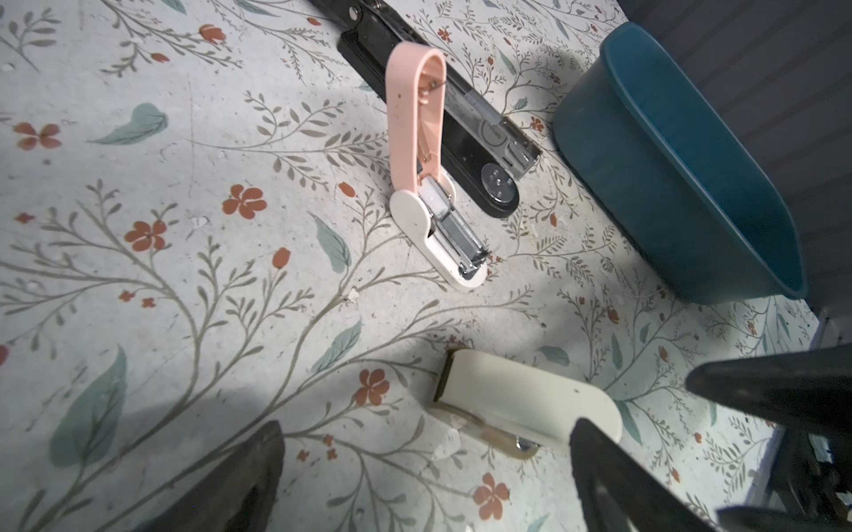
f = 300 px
**Question:** Which side of the photo, top or bottom, should a crop start from so that the small cream stapler seen at [519, 407] disappears before the long black stapler seen at [483, 150]?
**Answer:** Bottom.

**Question:** After a quarter turn clockwise of the image, which of the small cream stapler seen at [519, 407] or the small pink stapler seen at [424, 213] lies closer to the left edge?
**Answer:** The small cream stapler.

